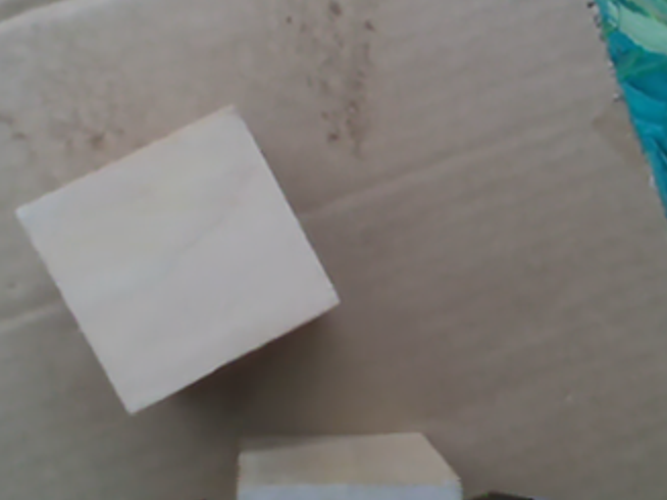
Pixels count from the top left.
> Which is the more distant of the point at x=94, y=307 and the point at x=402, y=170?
The point at x=402, y=170
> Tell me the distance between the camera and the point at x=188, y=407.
11.6 in
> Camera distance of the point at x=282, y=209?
9.3 in
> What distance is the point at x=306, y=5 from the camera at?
11.6 in
